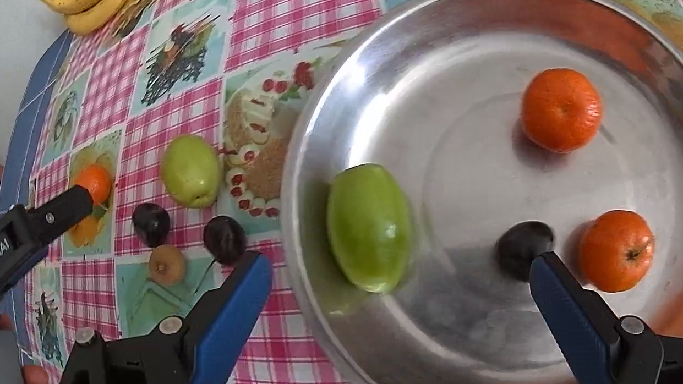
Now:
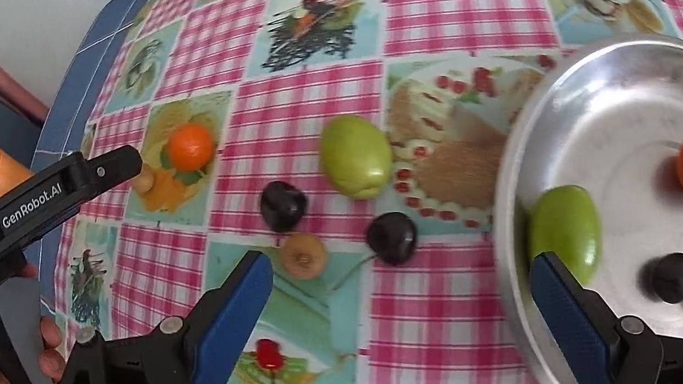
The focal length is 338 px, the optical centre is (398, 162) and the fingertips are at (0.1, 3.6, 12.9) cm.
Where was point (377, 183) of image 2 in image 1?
[203, 192]
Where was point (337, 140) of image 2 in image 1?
[169, 159]
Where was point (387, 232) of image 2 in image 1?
[220, 235]
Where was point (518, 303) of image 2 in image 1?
[309, 295]
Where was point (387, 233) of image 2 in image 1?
[220, 236]
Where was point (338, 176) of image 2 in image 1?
[173, 192]
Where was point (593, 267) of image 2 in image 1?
[398, 251]
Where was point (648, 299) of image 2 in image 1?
[501, 281]
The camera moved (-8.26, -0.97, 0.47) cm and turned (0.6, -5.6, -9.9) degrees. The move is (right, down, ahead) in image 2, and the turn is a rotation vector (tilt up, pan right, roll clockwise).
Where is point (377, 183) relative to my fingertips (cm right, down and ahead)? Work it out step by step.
Same point in image 1: (203, 192)
Lens distortion: too large to triangulate
Depth ≈ 16.9 cm
Right of the camera = (x - centre x) × depth / focal length = (377 - 398) × 16.9 / 338 = -1.0 cm
Down from the camera = (y - centre y) × depth / focal length = (183 - 162) × 16.9 / 338 = 1.0 cm
Offset = (right, down, depth) - fingertips = (-1.0, 1.0, 16.9) - (0.1, 3.6, 12.9) = (-1.1, -2.6, 4.0) cm
Would the fingertips close on that exact spot? no
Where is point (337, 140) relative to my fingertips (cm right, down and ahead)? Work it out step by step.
Same point in image 1: (169, 159)
Lens distortion: too large to triangulate
Depth ≈ 17.1 cm
Right of the camera = (x - centre x) × depth / focal length = (337 - 398) × 17.1 / 338 = -3.1 cm
Down from the camera = (y - centre y) × depth / focal length = (140 - 162) × 17.1 / 338 = -1.1 cm
Offset = (right, down, depth) - fingertips = (-3.1, -1.1, 17.1) - (0.1, 3.6, 12.9) = (-3.2, -4.7, 4.2) cm
Would the fingertips close on that exact spot? no
